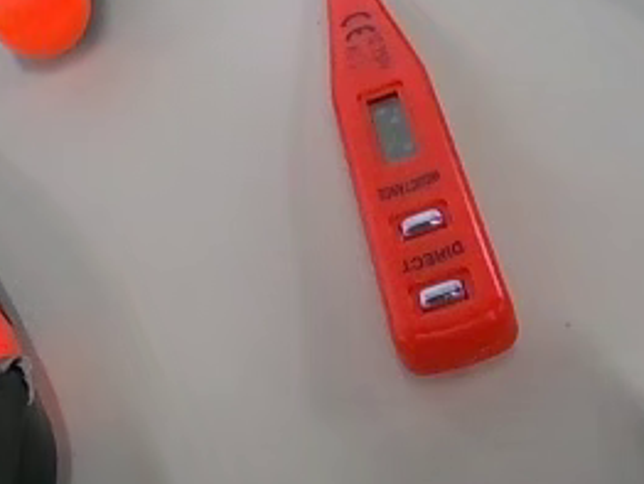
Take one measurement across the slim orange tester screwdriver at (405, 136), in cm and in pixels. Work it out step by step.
Physical size ≈ 1.5 cm
Opposite edges: (347, 156), (445, 123)
Apparent size = √((445 − 347)² + (156 − 123)²) = 103 px
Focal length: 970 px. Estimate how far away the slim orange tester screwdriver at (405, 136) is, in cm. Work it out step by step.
Distance from the camera = focal length × physical size ÷ apparent size = 970 × 1.5 ÷ 103 = 14.1 cm
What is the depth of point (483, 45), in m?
0.160
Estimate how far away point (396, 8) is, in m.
0.170
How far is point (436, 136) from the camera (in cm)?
14.2
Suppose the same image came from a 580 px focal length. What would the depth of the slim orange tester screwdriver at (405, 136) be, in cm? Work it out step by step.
Distance from the camera = focal length × physical size ÷ apparent size = 580 × 1.5 ÷ 103 = 8.4 cm
